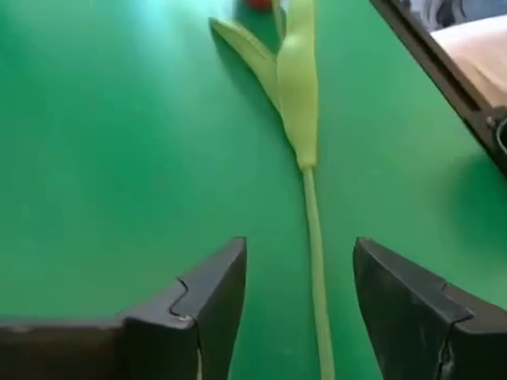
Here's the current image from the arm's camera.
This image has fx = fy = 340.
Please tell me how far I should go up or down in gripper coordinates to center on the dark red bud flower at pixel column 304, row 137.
up: 2.7 centimetres

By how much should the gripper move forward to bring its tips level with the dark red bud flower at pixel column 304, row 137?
approximately 5.4 centimetres

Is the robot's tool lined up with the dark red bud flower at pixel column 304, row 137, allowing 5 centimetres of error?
yes

